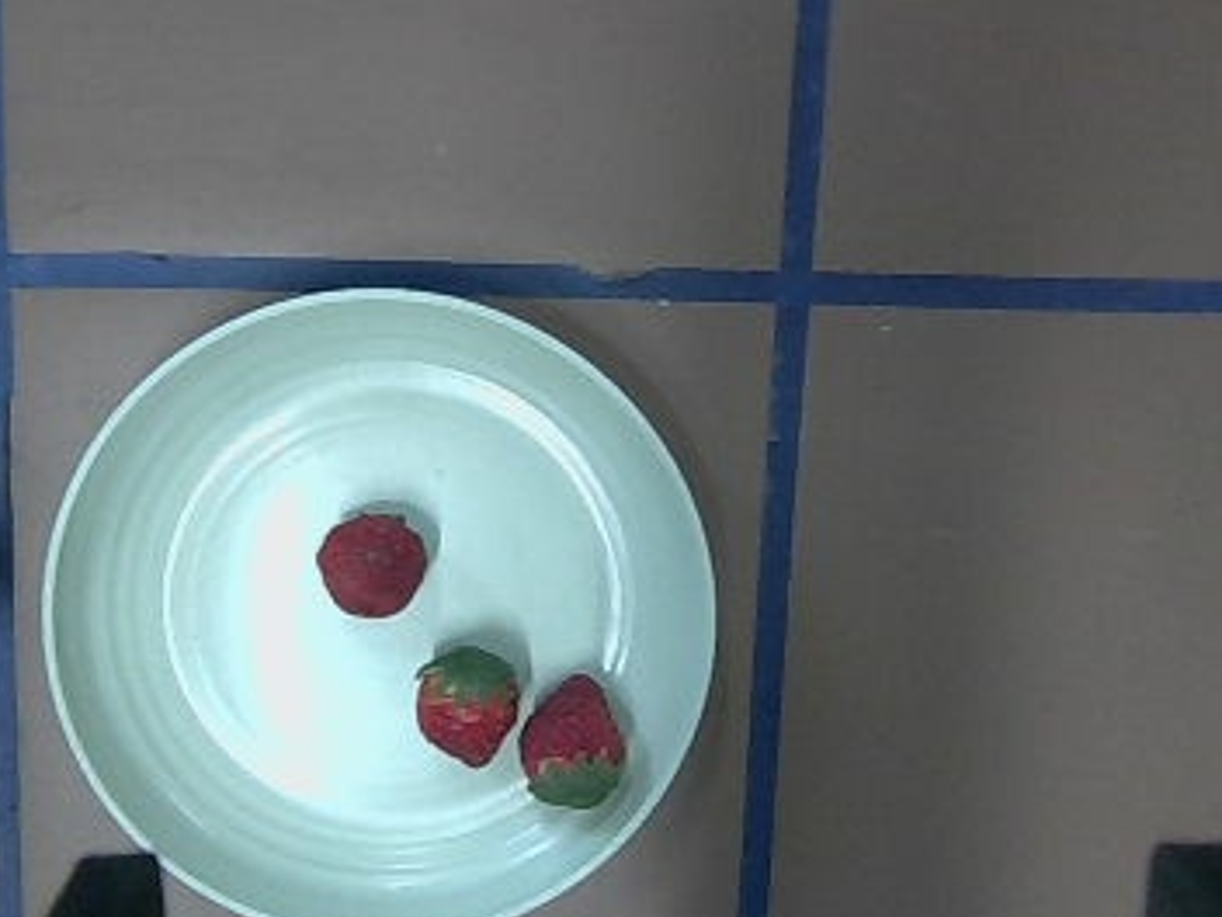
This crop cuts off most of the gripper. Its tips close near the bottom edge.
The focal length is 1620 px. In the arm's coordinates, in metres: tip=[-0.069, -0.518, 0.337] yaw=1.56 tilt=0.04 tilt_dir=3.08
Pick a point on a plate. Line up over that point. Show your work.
Plate: at (234, 713)
Where the gripper would land: (597, 446)
Gap right in the image: about -0.111 m
Gap up in the image: about -0.082 m
Image right, in the arm's axes = (cos(yaw), sin(yaw)) = (cos(1.56), sin(1.56)) = (0.011, 1.000)
Image up, in the arm's axes = (-sin(yaw), cos(yaw)) = (-1.000, 0.011)
Move = gap right * image right + gap up * image up = -0.111 * (0.011, 1.000) + (-0.082) * (-1.000, 0.011) = (0.081, -0.112) m
Target = tip + move = (-0.069, -0.518) + (0.081, -0.112) = (0.012, -0.630) m
Distance to move = sqrt(0.081^2 + (-0.112)^2) = 0.138 m
Lined up before moving (within 0.02 m)? 0.138 >= 0.02, so no
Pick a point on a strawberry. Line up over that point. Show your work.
Strawberry: at (571, 738)
Where the gripper would land: (597, 446)
Gap right in the image: about -0.008 m
Gap up in the image: about -0.084 m
Image right, in the arm's axes = (cos(yaw), sin(yaw)) = (cos(1.56), sin(1.56)) = (0.011, 1.000)
Image up, in the arm's axes = (-sin(yaw), cos(yaw)) = (-1.000, 0.011)
Move = gap right * image right + gap up * image up = -0.008 * (0.011, 1.000) + (-0.084) * (-1.000, 0.011) = (0.084, -0.009) m
Target = tip + move = (-0.069, -0.518) + (0.084, -0.009) = (0.015, -0.527) m
Distance to move = sqrt(0.084^2 + (-0.009)^2) = 0.084 m
Lined up before moving (within 0.02 m)? 0.084 >= 0.02, so no
